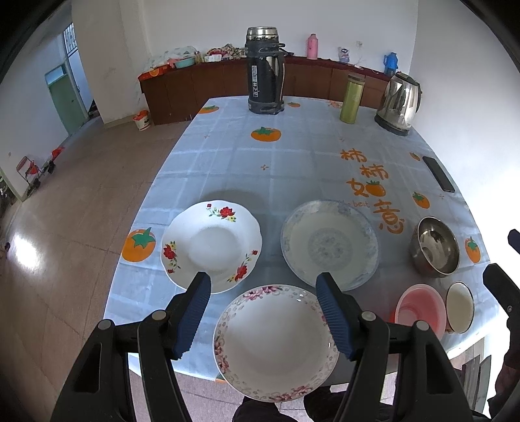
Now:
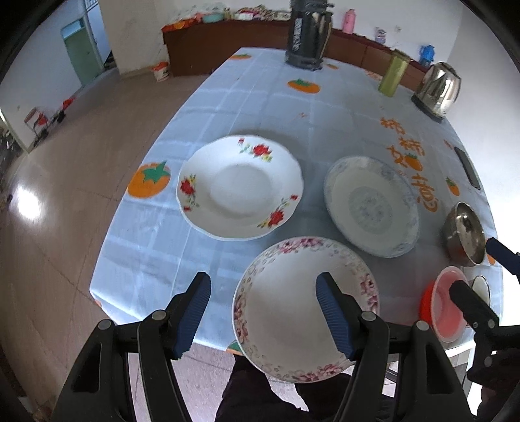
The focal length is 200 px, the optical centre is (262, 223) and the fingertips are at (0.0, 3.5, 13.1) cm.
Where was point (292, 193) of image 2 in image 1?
[253, 249]
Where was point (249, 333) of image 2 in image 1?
[229, 365]
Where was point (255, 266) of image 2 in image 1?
[228, 312]
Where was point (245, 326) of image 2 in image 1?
[226, 359]
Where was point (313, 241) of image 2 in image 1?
[272, 287]
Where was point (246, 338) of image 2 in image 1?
[227, 369]
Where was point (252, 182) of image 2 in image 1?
[222, 241]
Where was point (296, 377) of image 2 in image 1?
[273, 398]
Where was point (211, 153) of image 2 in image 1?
[185, 220]
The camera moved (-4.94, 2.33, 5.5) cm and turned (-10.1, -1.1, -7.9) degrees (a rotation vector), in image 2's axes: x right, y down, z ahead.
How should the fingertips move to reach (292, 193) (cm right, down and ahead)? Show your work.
Match in image 1: (253, 249)
Lens distortion: small
Corrected for the turn = (253, 249) rotated by (10.1, 1.1, 7.9) degrees = (256, 212)
Disparity in x = 256 - 292 = -36 px
Pixels from centre = 256 - 262 = -6 px
Depth = (focal length * move right - pixels from centre * move ahead) / disparity = (200 * (-4.94) - (-6) * 5.5) / (-36) = (-988 - (-33)) / (-36) = -955 / (-36) = 26.5 cm
Right of the camera = (x - centre x) * depth / focal length = (292 - 262) * 26.5 / 200 = 4.0 cm
Down from the camera = (y - centre y) * depth / focal length = (193 - 223) * 26.5 / 200 = -4.0 cm
From the fingertips = (right, down, depth) - fingertips = (4.0, -4.0, 26.5) - (0.0, 3.5, 13.1) = (4.0, -7.5, 13.4) cm
Would closing now pinch that exact spot? no
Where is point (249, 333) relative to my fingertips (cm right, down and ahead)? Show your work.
Match in image 1: (229, 365)
Lens distortion: too large to triangulate
Depth by eye: about 20.0 cm
Right of the camera: about -1.5 cm
Down from the camera: about 12.4 cm
From the fingertips = (right, down, depth) - fingertips = (-1.5, 12.4, 20.0) - (0.0, 3.5, 13.1) = (-1.5, 8.9, 6.9) cm
Would closing now pinch that exact spot? no
